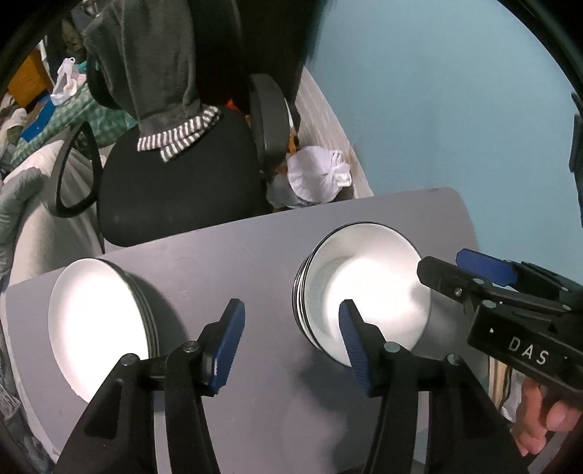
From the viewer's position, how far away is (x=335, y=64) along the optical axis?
1.675ft

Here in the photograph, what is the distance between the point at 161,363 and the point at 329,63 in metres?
0.810

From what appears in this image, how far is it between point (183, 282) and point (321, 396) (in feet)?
0.694

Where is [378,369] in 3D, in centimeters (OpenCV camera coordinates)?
(3.3, 4.7, 7.0)

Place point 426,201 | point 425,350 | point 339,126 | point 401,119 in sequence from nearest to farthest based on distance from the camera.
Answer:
point 425,350 < point 426,201 < point 401,119 < point 339,126

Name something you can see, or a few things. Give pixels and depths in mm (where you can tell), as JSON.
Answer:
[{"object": "grey garment", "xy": [160, 69]}, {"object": "grey bench", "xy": [237, 255], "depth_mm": 243}]

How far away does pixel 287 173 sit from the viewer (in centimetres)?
67.0

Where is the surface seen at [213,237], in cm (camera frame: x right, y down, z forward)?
(-8.8, -1.0, 24.2)

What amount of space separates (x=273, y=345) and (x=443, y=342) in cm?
25.6

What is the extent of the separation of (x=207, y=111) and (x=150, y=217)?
306mm

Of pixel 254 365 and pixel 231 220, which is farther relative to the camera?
pixel 231 220

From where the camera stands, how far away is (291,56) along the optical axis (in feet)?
2.025

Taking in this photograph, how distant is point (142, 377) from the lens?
0.062m

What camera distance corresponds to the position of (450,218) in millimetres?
304

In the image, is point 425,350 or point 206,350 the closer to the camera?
point 206,350

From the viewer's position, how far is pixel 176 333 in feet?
0.702

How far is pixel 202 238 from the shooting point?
240mm

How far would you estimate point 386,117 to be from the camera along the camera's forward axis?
0.429 metres
